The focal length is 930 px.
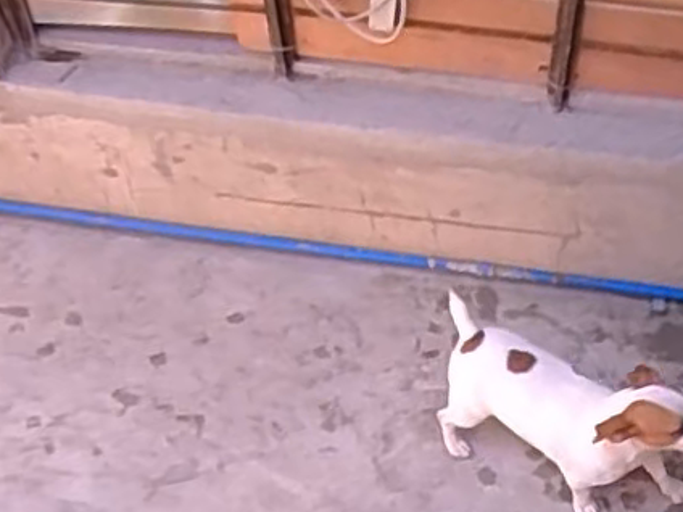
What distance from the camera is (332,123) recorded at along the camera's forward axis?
179.8 centimetres

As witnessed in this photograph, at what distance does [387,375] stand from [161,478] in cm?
46.1

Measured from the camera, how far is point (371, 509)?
1641 millimetres

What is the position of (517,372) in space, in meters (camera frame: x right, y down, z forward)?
(0.298, 0.197, 1.542)

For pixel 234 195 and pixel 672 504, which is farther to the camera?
pixel 234 195

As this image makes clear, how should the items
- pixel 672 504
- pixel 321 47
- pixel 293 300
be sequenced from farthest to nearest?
pixel 293 300 > pixel 321 47 > pixel 672 504

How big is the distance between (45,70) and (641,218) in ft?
3.863

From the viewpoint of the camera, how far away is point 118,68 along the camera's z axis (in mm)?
1853

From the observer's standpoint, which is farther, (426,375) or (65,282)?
(65,282)

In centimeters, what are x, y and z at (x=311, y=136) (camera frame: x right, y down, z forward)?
(-5.1, -22.3, 178.3)

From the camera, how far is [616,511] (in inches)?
62.35

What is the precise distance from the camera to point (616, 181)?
165.6 cm

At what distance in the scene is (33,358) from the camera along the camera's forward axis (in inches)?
75.10

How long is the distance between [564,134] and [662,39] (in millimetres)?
255

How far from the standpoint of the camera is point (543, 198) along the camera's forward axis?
1745mm

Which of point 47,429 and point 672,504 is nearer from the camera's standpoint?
point 672,504

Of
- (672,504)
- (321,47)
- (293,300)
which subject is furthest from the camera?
(293,300)

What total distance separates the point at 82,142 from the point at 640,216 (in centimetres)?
110.5

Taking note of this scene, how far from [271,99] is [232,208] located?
28.9 centimetres

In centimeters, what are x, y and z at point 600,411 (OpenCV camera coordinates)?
(41.3, 24.8, 144.4)

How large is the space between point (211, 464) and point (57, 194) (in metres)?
0.727

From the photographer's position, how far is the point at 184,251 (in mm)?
2054

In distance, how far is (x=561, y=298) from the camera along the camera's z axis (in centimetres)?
188.6
